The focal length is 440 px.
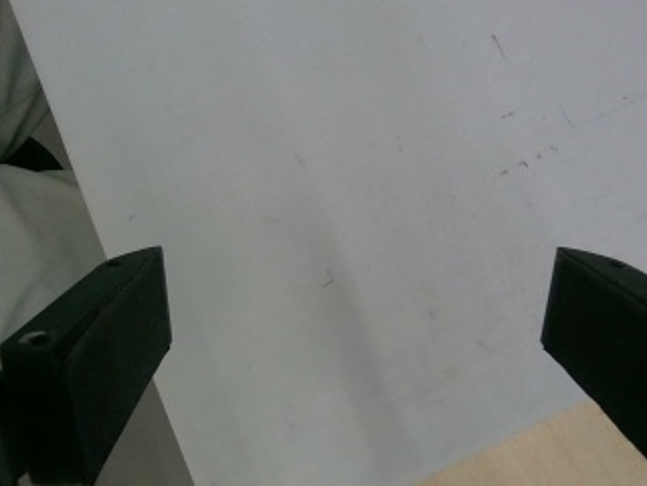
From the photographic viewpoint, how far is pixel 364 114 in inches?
9.24

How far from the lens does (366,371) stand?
0.710ft

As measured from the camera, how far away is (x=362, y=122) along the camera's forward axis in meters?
0.234

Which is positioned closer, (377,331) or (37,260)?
(377,331)

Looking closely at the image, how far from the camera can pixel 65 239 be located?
0.355m

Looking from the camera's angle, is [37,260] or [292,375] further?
[37,260]

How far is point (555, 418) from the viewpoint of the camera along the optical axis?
0.715 ft

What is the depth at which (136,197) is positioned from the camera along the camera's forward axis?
0.230 m

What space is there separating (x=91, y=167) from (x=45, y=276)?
6.58 inches

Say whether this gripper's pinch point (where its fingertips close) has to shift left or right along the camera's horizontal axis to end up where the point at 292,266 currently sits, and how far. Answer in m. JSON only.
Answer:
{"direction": "left", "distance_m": 0.023}

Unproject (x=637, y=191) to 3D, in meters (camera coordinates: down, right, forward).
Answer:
(-0.026, 0.161, 0.227)

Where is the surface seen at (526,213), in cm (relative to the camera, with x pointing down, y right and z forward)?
(-1.5, 10.4, 22.6)

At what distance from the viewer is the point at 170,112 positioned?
23.7 centimetres

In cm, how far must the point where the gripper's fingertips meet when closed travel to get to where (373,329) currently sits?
11.4

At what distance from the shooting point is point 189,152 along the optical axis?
0.765 ft

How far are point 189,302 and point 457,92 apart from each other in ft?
0.588

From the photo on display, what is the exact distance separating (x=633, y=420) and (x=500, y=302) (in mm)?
149

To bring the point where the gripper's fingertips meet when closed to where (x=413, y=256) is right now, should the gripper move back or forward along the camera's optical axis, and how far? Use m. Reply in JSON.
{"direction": "forward", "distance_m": 0.112}

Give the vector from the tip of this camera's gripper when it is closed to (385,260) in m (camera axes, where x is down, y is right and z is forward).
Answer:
(0.002, 0.025, 0.111)

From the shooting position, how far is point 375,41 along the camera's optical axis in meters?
0.240

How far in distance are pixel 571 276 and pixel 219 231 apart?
0.173 m

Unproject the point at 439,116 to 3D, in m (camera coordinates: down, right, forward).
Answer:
(-0.067, 0.061, 0.234)

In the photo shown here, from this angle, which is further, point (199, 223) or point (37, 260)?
point (37, 260)

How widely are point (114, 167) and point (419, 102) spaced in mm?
167

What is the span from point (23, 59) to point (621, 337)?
531 mm
